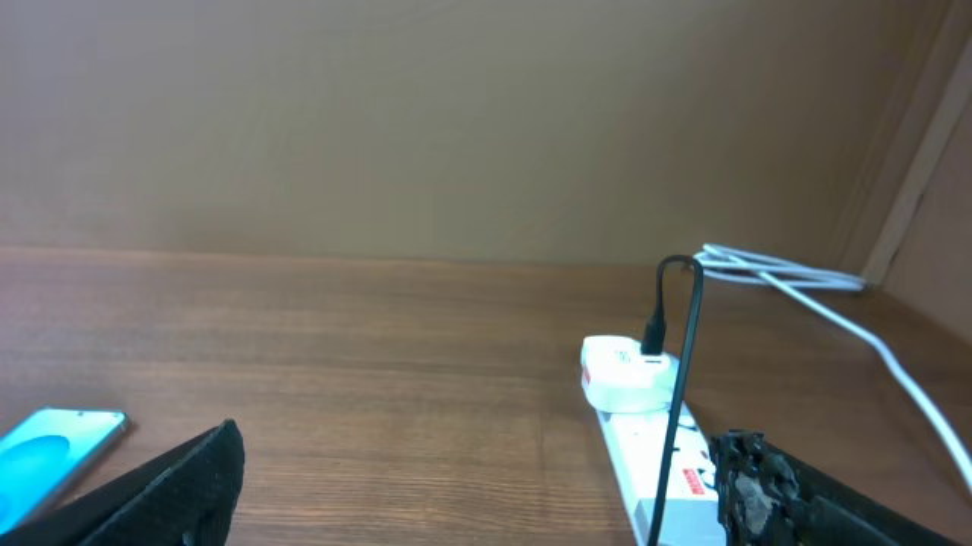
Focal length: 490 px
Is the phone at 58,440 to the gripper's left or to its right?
left

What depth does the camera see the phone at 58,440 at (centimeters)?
around 32.2 centimeters

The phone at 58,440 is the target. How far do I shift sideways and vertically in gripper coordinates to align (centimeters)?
28.0 centimeters to the left and 16.4 centimeters down

